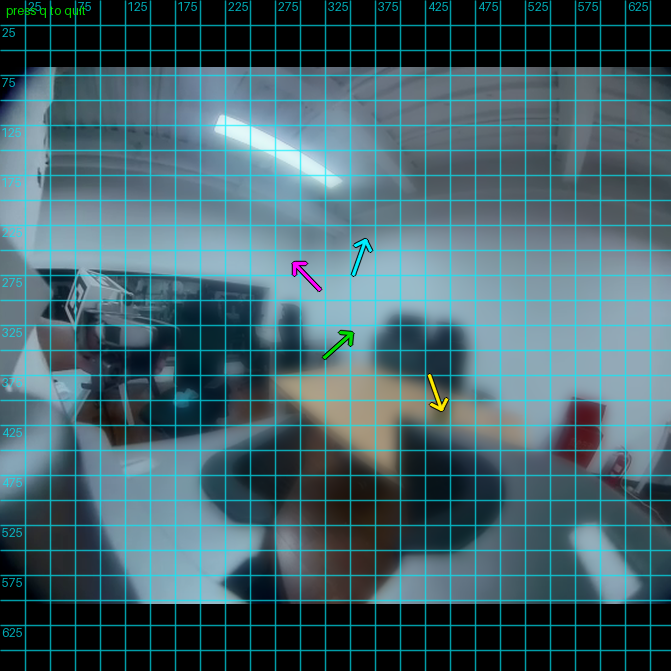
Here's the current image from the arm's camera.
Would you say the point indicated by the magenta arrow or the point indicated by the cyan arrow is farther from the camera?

point indicated by the magenta arrow

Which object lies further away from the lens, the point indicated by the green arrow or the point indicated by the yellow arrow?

point indicated by the green arrow

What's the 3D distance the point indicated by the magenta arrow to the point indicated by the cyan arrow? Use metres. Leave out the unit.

0.98

